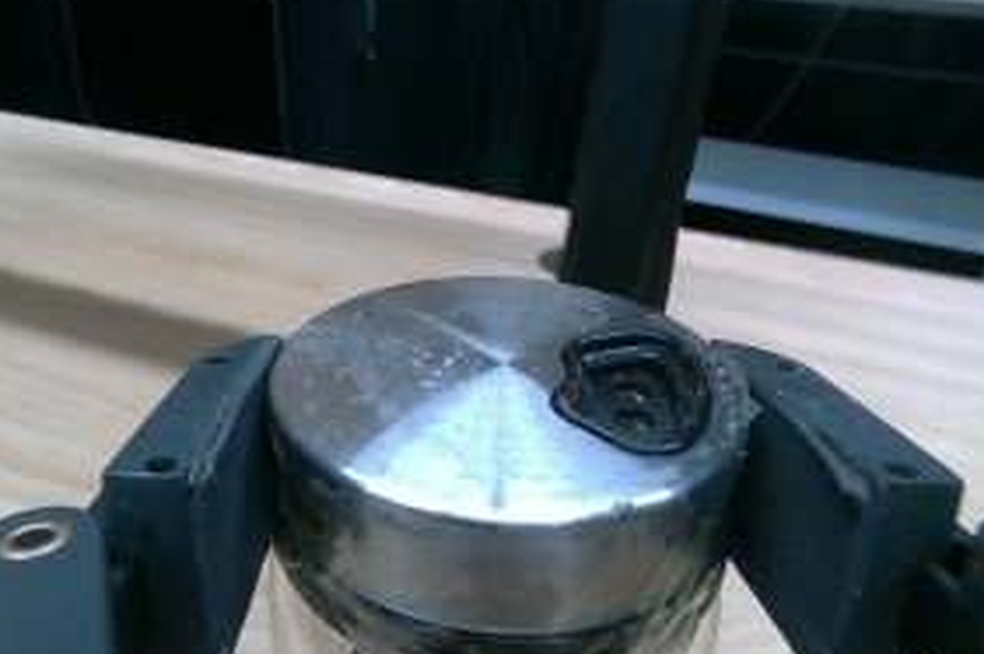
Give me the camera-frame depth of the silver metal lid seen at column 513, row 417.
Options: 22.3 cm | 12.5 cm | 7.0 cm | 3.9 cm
7.0 cm
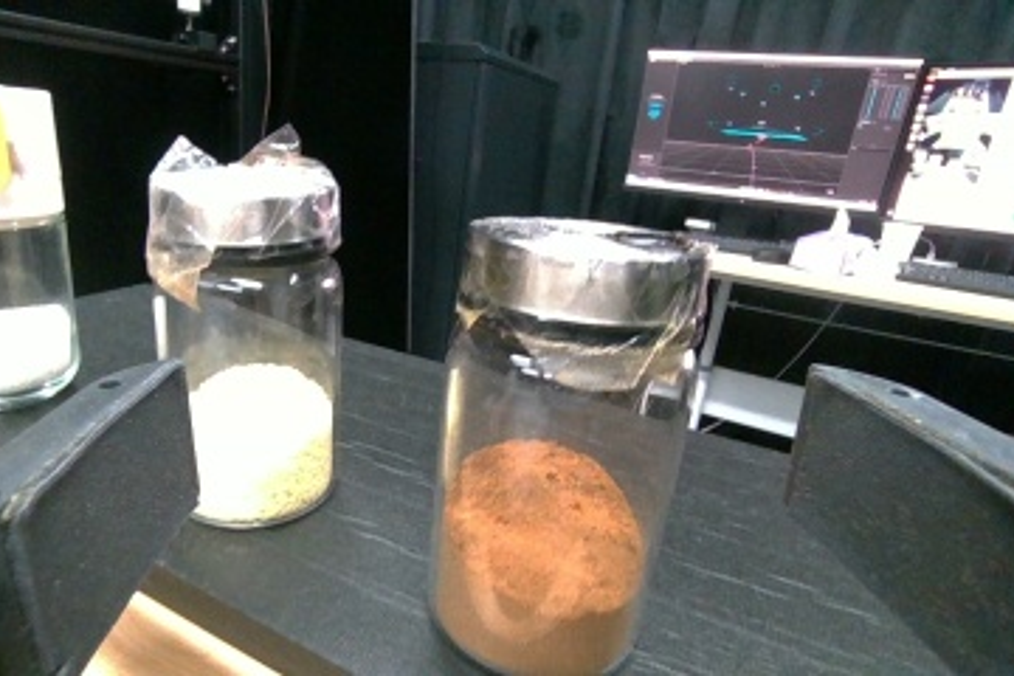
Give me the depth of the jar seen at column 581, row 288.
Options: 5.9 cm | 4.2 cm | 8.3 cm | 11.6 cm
11.6 cm
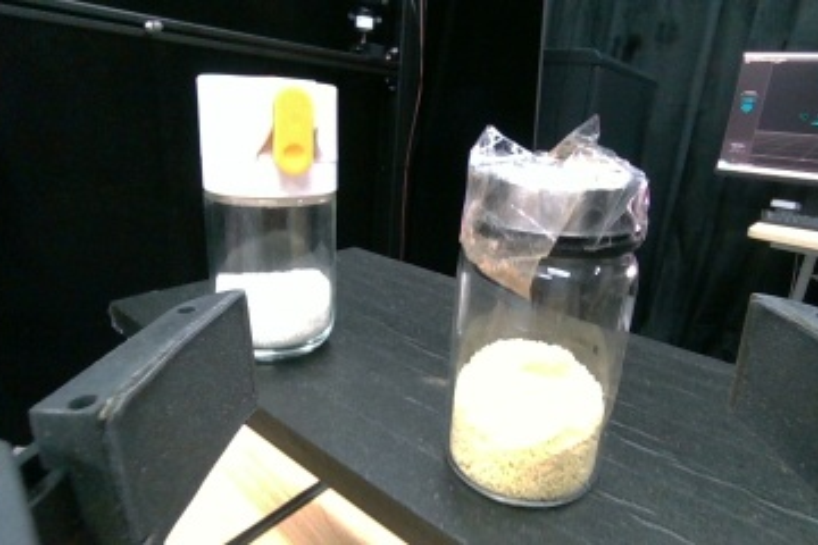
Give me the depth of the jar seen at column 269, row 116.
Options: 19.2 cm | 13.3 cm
19.2 cm
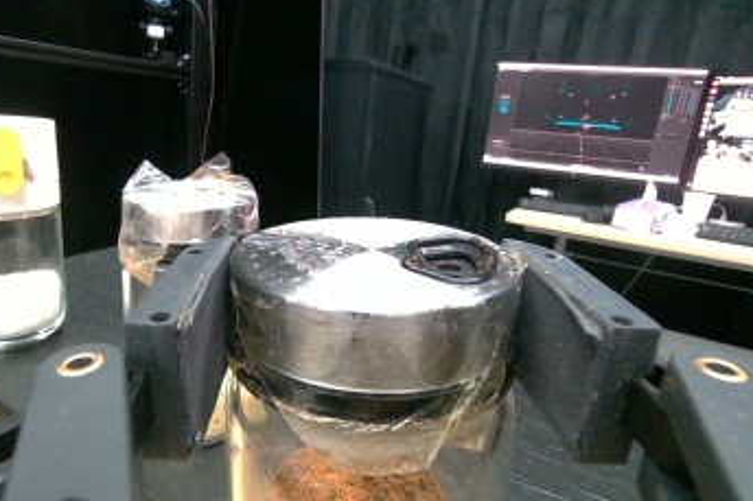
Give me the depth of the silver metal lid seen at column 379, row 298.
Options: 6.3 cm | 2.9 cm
6.3 cm
